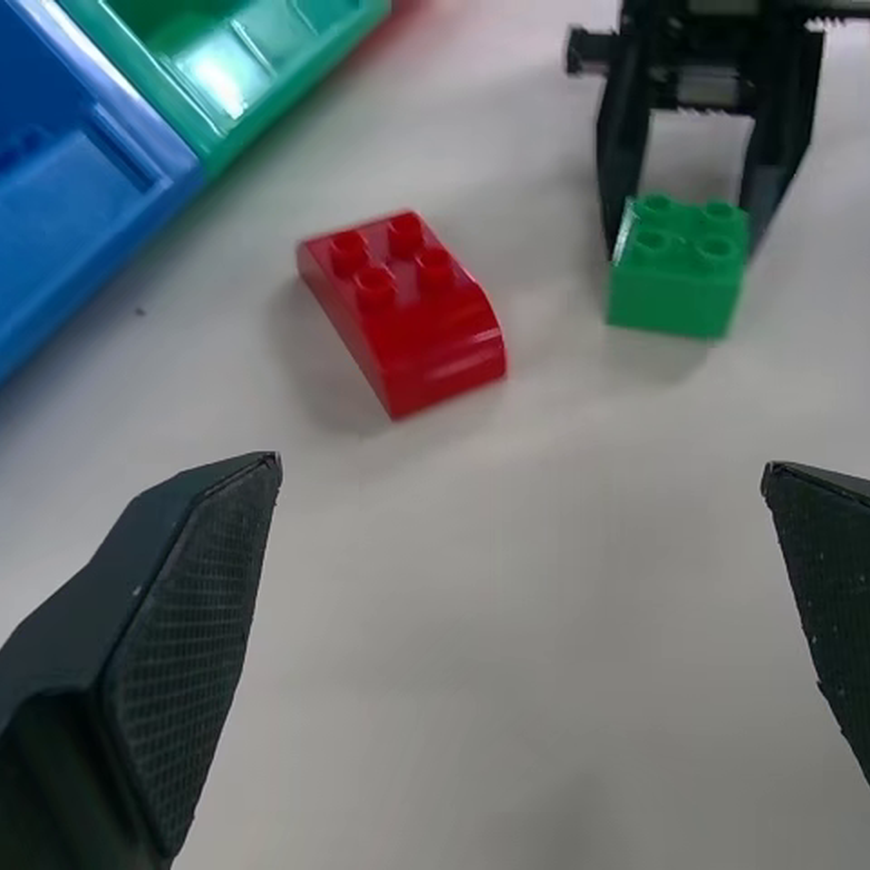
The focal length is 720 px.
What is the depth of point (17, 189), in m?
0.153
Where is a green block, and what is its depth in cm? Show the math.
Position in the image: (682, 254)
Opposite edges: (613, 256), (742, 274)
Apparent span = √((742 - 613)² + (274 - 256)²) = 130 px
True span ≈ 3.3 cm
Distance from the camera = focal length × true span / apparent span = 720 × 3.3 / 130 = 18.3 cm
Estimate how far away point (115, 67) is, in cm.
17.4
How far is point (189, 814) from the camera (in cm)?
7.0
